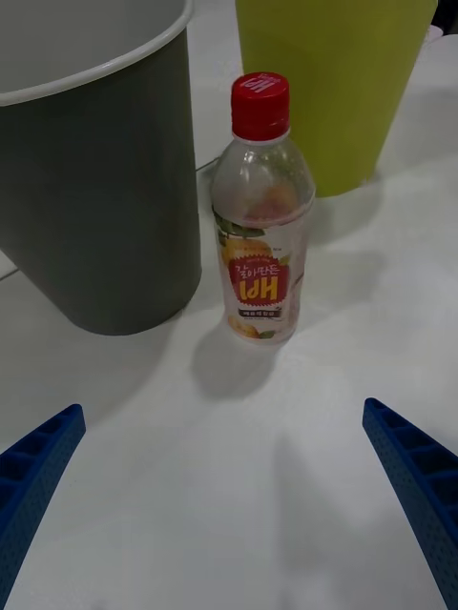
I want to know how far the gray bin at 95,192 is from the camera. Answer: 21.9 centimeters
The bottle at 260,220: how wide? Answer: 6.0 centimeters
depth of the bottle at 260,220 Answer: 21.8 centimeters
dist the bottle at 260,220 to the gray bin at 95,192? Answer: 9.8 centimeters
